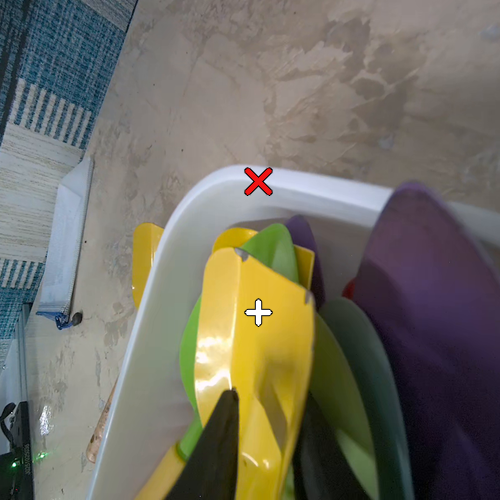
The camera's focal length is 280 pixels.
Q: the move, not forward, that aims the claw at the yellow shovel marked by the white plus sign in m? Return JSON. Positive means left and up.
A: {"left_m": 0.002, "up_m": 0.023}
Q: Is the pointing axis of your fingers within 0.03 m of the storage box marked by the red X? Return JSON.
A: {"answer": false}
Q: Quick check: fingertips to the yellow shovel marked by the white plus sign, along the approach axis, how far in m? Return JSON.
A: {"answer_m": 0.018}
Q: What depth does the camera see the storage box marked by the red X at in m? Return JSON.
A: {"answer_m": 0.102}
